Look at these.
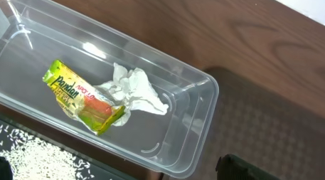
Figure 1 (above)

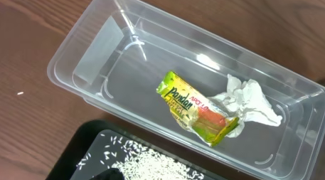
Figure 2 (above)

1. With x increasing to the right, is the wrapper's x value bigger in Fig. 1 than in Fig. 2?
No
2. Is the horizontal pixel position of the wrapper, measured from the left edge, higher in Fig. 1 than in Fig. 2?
No
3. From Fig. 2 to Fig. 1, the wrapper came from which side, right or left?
Right
